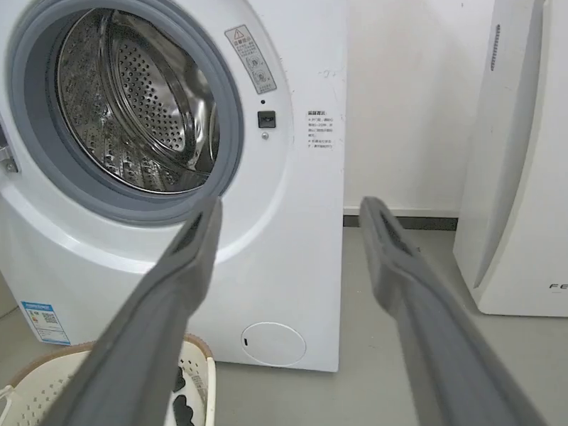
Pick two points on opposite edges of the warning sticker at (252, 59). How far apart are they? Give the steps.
Real size ~ 8.0 cm
Endpoints: (234, 27), (269, 90)
Apparent size = sqrt((269 - 234)**2 + (90 - 27)**2) = 72 px
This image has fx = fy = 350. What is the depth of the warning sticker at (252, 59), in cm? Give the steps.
Distance = focal length * real size / apparent size = 350 * 8.0 / 72 = 38.9 cm
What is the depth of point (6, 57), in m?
0.455
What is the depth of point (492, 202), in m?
0.647
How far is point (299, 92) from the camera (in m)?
0.399
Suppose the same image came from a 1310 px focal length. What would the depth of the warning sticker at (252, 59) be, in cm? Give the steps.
Distance = focal length * real size / apparent size = 1310 * 8.0 / 72 = 145.6 cm
